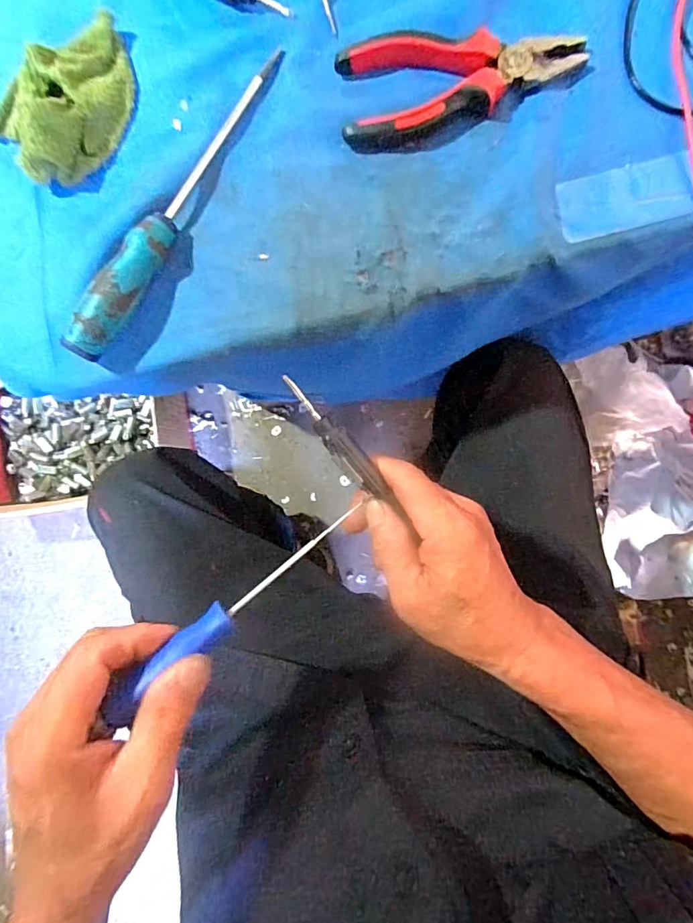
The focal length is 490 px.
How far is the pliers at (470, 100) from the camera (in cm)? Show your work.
Edge pixels: (335, 72), (586, 43)
True size across the view ≈ 16.6 cm
Apparent size = sqrt((586 - 335)^2 + (72 - 43)^2) = 253 px
Distance = focal length * true size / apparent size = 490 * 16.6 / 253 = 32.2 cm
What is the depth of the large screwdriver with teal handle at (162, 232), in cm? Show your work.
Edge pixels: (279, 51), (75, 354)
True size across the view ≈ 24.2 cm
Apparent size = sqrt((279 - 75)^2 + (354 - 51)^2) = 365 px
Distance = focal length * true size / apparent size = 490 * 24.2 / 365 = 32.5 cm
